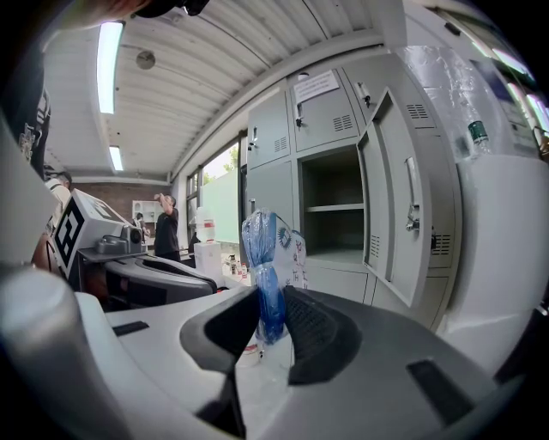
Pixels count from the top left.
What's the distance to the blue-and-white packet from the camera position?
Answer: 11 cm.
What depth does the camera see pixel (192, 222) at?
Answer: 318 cm.
